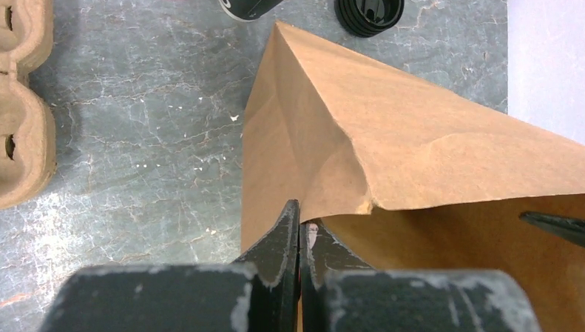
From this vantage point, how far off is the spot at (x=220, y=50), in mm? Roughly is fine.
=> about 398 millimeters
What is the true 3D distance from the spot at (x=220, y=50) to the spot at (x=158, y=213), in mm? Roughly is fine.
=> about 208 millimeters
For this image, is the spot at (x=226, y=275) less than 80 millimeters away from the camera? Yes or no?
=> yes
